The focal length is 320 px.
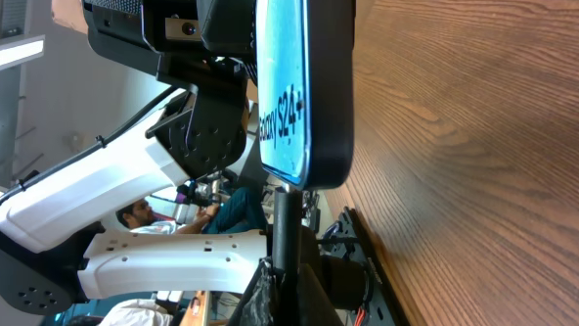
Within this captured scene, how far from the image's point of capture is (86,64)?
359.1 centimetres

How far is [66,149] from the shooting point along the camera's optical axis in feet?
12.992

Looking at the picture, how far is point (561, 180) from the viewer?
0.261m

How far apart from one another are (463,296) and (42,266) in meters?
0.411

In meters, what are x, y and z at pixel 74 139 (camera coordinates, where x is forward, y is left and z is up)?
(3.917, 2.646, 0.290)

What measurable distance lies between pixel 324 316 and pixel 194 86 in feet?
0.677

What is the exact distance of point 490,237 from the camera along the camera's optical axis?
0.304 meters

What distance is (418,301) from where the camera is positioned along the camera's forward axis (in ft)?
1.186

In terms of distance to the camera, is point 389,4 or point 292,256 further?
point 389,4

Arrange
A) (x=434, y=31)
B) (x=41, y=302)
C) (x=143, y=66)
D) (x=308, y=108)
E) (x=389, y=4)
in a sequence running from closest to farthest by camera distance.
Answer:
(x=308, y=108) < (x=143, y=66) < (x=41, y=302) < (x=434, y=31) < (x=389, y=4)

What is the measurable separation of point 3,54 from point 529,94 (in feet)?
13.335

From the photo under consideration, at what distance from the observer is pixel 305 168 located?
49mm

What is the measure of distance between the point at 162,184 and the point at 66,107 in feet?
14.302

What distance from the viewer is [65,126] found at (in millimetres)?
3847

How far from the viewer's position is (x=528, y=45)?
0.331 m

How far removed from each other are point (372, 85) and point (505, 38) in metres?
0.290

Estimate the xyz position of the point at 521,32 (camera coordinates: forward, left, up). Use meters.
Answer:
(0.343, -0.257, 0.144)

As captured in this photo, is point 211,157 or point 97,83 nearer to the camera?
point 211,157

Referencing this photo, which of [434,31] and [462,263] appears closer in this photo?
[462,263]

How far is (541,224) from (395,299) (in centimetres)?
19.4

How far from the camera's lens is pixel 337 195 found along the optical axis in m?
0.633

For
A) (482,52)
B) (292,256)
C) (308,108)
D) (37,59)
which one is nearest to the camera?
(308,108)

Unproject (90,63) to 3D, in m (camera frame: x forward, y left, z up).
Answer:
(3.595, 2.255, 1.131)
